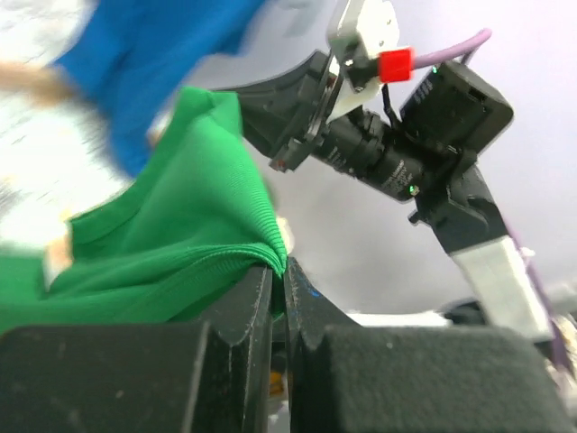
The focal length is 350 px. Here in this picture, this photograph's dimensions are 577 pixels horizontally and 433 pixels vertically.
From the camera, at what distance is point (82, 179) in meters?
0.54

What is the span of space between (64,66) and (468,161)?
59.2 centimetres

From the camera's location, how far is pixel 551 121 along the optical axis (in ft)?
1.79

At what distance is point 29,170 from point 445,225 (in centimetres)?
53.4

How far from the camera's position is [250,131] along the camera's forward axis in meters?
0.32

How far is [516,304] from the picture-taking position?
0.38 metres

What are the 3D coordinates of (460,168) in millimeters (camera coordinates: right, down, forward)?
(149, -43, 292)

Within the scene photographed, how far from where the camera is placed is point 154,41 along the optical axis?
21.34 inches

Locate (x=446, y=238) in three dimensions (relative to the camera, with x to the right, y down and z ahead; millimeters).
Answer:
(155, 18, 329)

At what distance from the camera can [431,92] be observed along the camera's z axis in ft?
0.85

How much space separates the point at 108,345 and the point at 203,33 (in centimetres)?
53.9

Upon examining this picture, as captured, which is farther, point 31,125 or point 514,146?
point 514,146

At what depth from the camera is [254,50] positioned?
0.69m

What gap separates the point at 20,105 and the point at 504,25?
0.74 meters

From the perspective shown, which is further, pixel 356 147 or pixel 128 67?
pixel 128 67

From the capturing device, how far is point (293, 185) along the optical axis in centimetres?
75.8

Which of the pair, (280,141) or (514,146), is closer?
(280,141)
